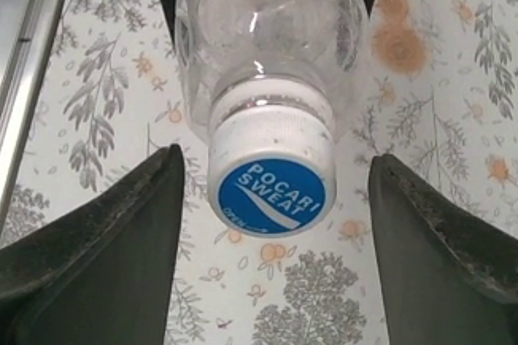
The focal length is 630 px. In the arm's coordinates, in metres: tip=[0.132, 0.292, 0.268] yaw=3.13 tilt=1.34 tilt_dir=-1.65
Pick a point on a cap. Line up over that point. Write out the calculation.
Cap: at (270, 137)
Spot straight below the gripper: (275, 166)
Offset right in the picture ≈ -0.006 m
Offset up in the picture ≈ 0.001 m
Picture right, in the arm's axes = (cos(yaw), sin(yaw)) = (cos(3.13), sin(3.13)) = (-1.000, 0.012)
Picture up, in the arm's axes = (-sin(yaw), cos(yaw)) = (-0.012, -1.000)
Move = offset right · picture right + offset up · picture up = -0.006 · (-1.000, 0.012) + 0.001 · (-0.012, -1.000) = (0.006, -0.001) m
New position = tip + move = (0.132, 0.292) + (0.006, -0.001) = (0.138, 0.291) m
Length of the move = √(0.006² + (-0.001)²) = 0.006 m
Lined up already (within 0.02 m)? 0.006 < 0.02, so yes
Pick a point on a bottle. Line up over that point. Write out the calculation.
Bottle: at (270, 8)
Spot straight below the gripper: (275, 166)
Offset right in the picture ≈ -0.003 m
Offset up in the picture ≈ 0.044 m
Picture right, in the arm's axes = (cos(yaw), sin(yaw)) = (cos(3.13), sin(3.13)) = (-1.000, 0.012)
Picture up, in the arm's axes = (-sin(yaw), cos(yaw)) = (-0.012, -1.000)
Move = offset right · picture right + offset up · picture up = -0.003 · (-1.000, 0.012) + 0.044 · (-0.012, -1.000) = (0.002, -0.044) m
New position = tip + move = (0.132, 0.292) + (0.002, -0.044) = (0.134, 0.248) m
Length of the move = √(0.002² + (-0.044)²) = 0.044 m
Lined up already (within 0.02 m)? 0.044 ≥ 0.02, so no
